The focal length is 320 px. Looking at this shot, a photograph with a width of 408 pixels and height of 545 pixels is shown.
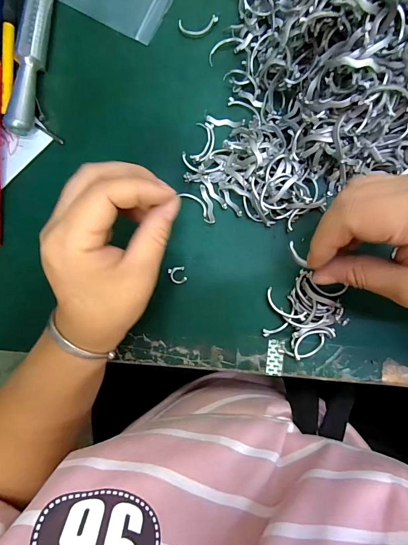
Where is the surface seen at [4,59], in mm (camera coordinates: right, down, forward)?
(-172, -183, 272)

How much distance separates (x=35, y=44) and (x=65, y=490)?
0.323m

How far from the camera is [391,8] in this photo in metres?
0.192

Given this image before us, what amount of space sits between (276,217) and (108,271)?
0.459 feet

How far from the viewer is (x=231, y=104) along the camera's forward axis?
26.1cm

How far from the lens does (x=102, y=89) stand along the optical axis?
0.916 feet

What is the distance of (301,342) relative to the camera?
0.815 feet

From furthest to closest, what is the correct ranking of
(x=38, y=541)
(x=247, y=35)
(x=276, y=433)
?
(x=247, y=35) > (x=276, y=433) > (x=38, y=541)

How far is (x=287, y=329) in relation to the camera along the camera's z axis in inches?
9.94

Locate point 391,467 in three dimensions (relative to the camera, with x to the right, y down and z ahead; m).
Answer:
(0.118, 0.123, 0.200)

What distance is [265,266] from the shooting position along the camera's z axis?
10.10 inches

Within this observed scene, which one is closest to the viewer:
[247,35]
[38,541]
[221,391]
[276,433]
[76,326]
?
[38,541]

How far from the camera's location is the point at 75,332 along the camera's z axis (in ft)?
0.625

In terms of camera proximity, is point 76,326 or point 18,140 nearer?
point 76,326

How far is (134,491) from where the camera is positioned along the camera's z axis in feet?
0.520

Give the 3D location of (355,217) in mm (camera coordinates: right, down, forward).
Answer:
(77, -28, 160)

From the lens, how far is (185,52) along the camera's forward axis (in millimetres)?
269

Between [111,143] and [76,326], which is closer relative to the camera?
[76,326]

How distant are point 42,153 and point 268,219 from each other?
204 mm

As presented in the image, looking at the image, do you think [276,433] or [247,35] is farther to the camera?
[247,35]

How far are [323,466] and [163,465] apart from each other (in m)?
0.097

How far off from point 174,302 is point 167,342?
1.31 inches

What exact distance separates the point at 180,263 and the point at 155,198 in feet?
0.290
